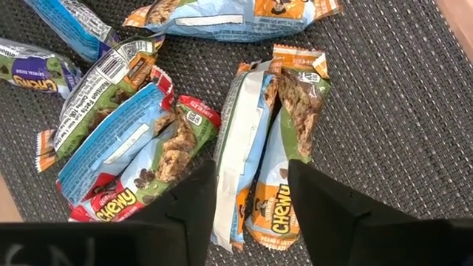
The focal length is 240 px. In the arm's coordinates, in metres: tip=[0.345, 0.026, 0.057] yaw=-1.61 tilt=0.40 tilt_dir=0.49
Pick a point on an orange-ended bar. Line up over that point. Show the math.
Orange-ended bar: at (292, 125)
Going straight down, the gripper lands at: (266, 159)
Gap right in the picture ≈ 0.016 m
Gap up in the picture ≈ 0.021 m
Picture right, in the arm's axes = (cos(yaw), sin(yaw)) = (cos(-1.61), sin(-1.61)) = (-0.039, -0.999)
Picture up, in the arm's axes = (-sin(yaw), cos(yaw)) = (0.999, -0.039)
Move = gap right * picture right + gap up * picture up = 0.016 * (-0.039, -0.999) + 0.021 * (0.999, -0.039) = (0.020, -0.017) m
New position = tip + move = (0.345, 0.026) + (0.020, -0.017) = (0.365, 0.009) m
Length of the move = sqrt(0.020^2 + (-0.017)^2) = 0.026 m
Lined up to begin with (within 0.02 m)? 0.026 >= 0.02, so no
